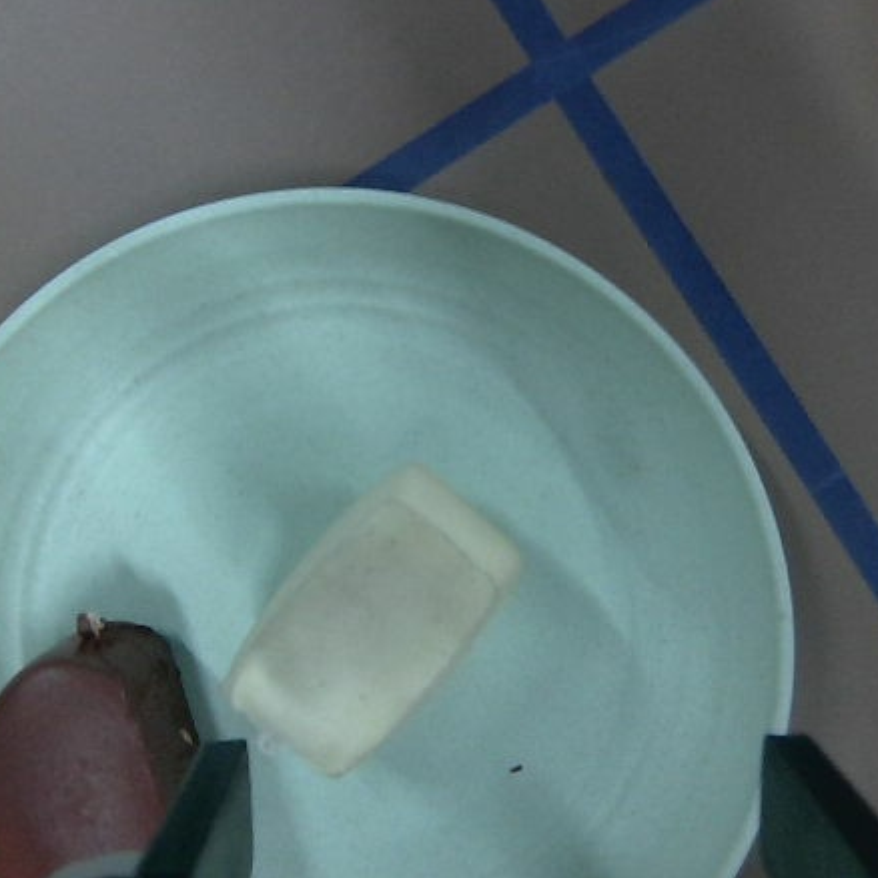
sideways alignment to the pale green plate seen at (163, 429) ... left by 7.5 cm
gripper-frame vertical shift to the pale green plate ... up by 5.2 cm
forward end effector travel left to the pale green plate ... 6.5 cm
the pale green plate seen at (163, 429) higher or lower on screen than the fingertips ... higher
